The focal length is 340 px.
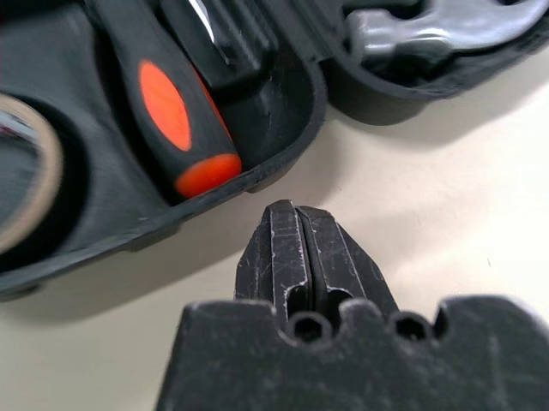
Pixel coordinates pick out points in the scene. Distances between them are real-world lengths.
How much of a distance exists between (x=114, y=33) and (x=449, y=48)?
0.408 feet

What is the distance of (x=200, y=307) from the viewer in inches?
2.12

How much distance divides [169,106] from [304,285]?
0.244 feet

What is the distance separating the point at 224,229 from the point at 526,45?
141 millimetres

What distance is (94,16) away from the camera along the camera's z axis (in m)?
0.119

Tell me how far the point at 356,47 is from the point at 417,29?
27 millimetres

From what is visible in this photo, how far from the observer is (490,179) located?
0.440ft

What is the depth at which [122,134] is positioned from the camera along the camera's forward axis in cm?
10.6

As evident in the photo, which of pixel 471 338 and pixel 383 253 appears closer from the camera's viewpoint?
pixel 471 338

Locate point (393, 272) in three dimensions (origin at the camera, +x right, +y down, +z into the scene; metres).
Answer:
(0.044, 0.025, 0.123)

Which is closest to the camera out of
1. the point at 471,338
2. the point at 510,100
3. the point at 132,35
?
the point at 471,338

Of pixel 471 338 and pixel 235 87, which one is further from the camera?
pixel 235 87

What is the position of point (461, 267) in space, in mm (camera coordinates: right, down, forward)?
(70, 23, 125)

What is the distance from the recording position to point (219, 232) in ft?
0.395

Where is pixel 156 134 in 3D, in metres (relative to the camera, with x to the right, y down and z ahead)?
(-0.036, -0.022, 0.107)

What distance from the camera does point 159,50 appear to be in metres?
0.114

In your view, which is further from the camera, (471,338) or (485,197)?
(485,197)

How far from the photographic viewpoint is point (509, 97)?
14.5 centimetres

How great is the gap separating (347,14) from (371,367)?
0.132 metres

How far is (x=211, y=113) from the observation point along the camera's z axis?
4.35 inches

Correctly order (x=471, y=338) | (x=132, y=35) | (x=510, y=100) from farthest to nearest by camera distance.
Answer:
1. (x=510, y=100)
2. (x=132, y=35)
3. (x=471, y=338)

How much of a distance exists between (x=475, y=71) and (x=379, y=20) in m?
0.042

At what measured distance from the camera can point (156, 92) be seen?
108 millimetres
